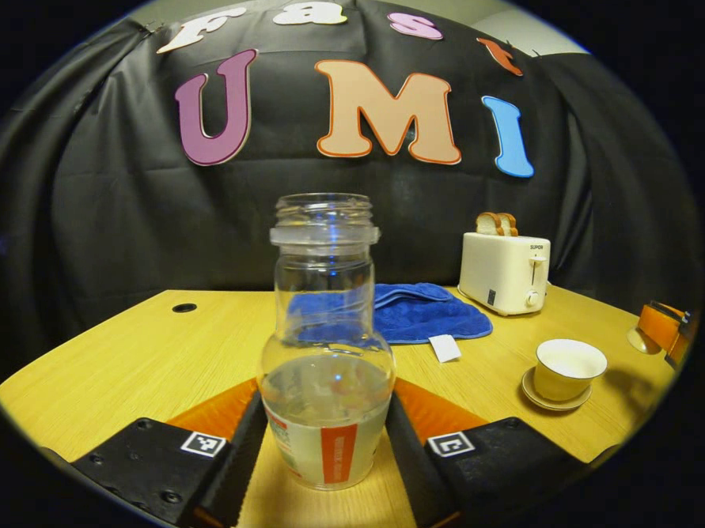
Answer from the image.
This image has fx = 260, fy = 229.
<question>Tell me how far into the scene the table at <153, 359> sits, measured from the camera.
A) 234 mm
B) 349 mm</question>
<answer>A) 234 mm</answer>
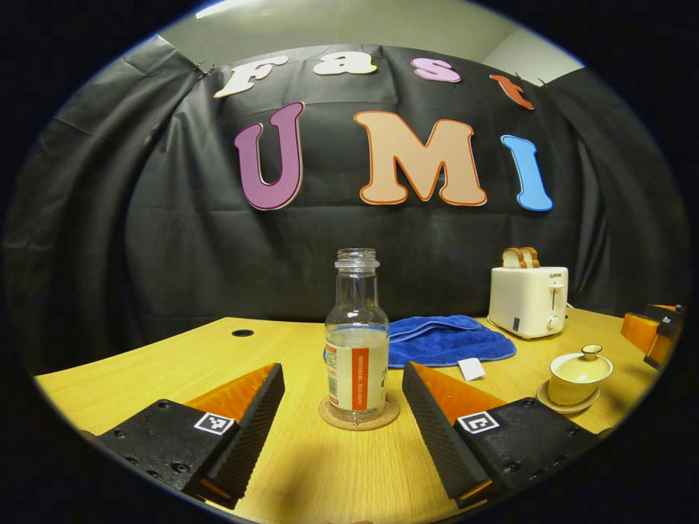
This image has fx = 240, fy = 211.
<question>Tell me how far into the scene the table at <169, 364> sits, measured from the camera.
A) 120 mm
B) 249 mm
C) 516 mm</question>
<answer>B) 249 mm</answer>
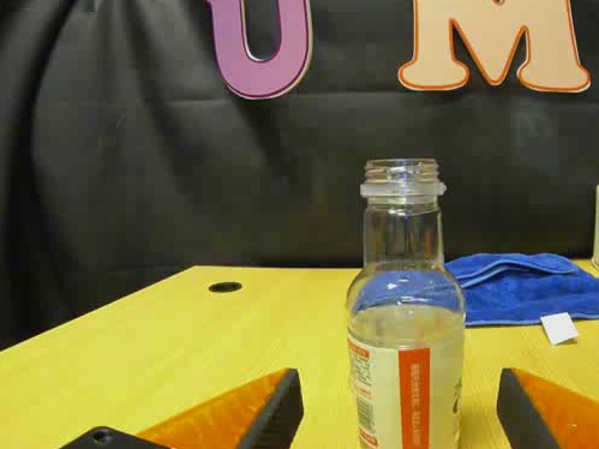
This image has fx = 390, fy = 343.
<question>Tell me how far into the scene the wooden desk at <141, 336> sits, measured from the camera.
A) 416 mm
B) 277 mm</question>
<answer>A) 416 mm</answer>
